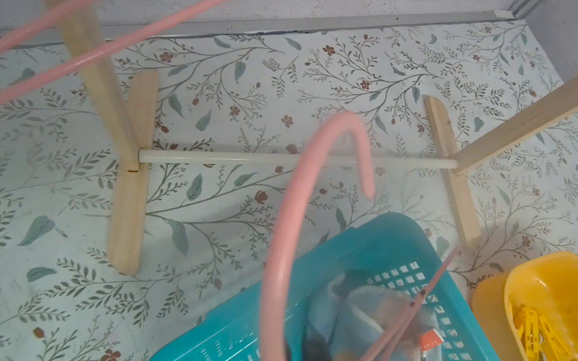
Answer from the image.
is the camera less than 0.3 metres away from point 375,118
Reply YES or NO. NO
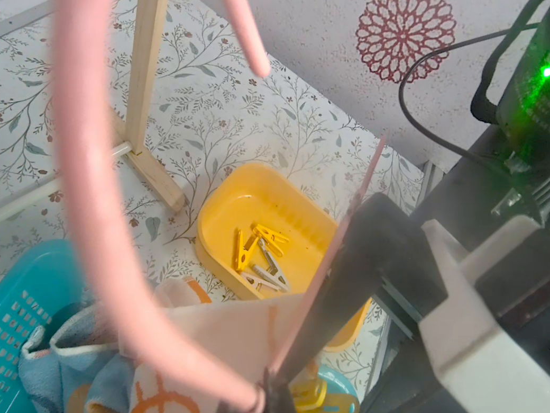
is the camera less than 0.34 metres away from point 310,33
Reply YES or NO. NO
